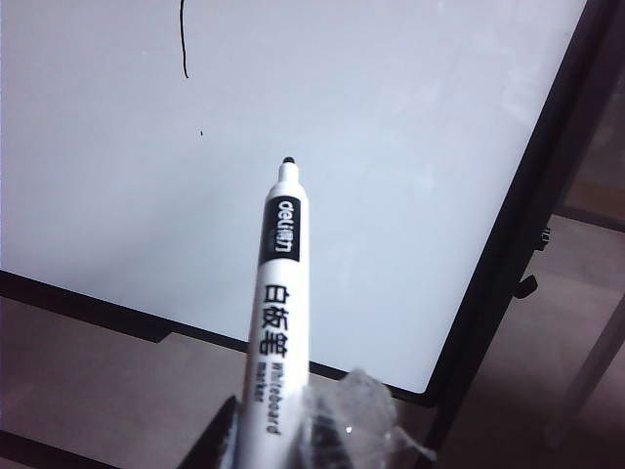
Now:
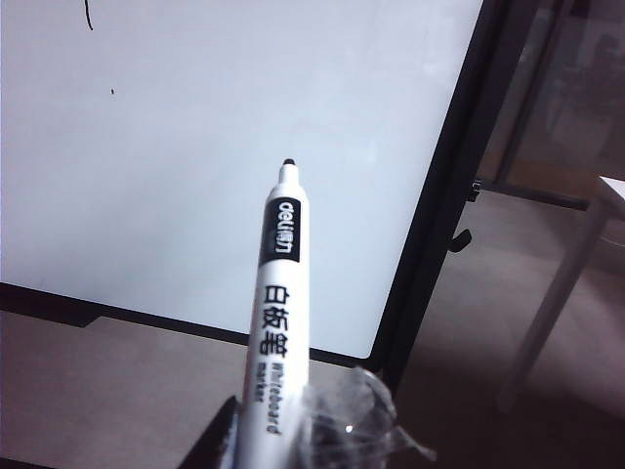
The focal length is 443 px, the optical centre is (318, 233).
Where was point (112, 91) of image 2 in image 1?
[199, 130]
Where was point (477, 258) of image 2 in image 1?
hidden
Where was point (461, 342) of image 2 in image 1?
[509, 370]
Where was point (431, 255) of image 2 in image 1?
[495, 298]
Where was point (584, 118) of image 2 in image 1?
out of view
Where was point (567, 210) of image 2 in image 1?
out of view
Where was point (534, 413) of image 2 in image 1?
[585, 450]
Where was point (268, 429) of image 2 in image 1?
on the gripper
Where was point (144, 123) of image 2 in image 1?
[225, 160]
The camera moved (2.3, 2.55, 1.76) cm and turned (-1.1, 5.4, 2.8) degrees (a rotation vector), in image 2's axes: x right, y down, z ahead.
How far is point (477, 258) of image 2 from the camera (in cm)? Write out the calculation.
Match in image 1: hidden, so can't triangulate
Depth by eye ≈ 220.8 cm
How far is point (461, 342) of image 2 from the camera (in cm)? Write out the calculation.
Match in image 1: (509, 370)
Lens distortion: small
With the camera's turn undone = (509, 370) rotated by (1.1, -5.4, -2.8) degrees = (466, 348)
Parallax in y = 348 - 342 = 6 px, too small to triangulate
Depth by eye ≈ 162.8 cm
